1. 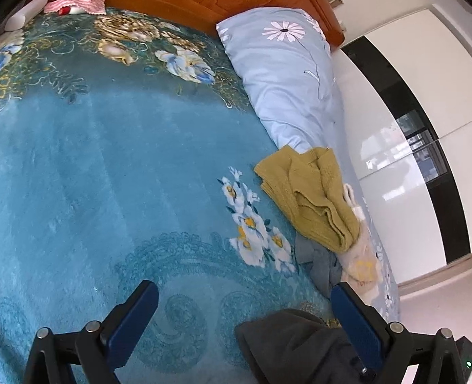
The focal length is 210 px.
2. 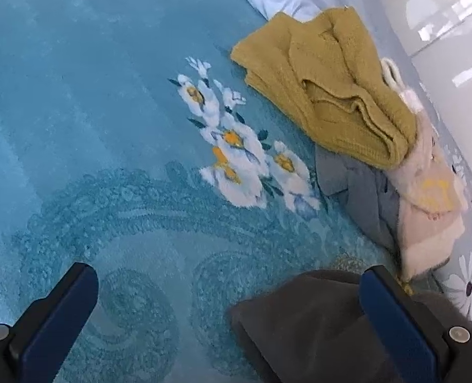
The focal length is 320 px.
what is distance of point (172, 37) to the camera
Roughly 13.4 in from the viewpoint.
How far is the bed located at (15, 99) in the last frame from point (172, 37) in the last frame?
~8.1 in
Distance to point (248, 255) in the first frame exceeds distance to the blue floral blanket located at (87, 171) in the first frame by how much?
Estimated 4.7 in.
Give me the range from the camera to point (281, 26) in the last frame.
The camera is 17.4 in from point (281, 26) in the last frame.
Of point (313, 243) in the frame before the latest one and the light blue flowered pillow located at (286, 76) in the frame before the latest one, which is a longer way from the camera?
the light blue flowered pillow located at (286, 76) in the frame before the latest one
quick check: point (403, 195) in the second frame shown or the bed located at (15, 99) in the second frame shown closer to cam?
The bed located at (15, 99) in the second frame shown is closer to the camera.
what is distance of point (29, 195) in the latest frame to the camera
It's about 7.4 in away.
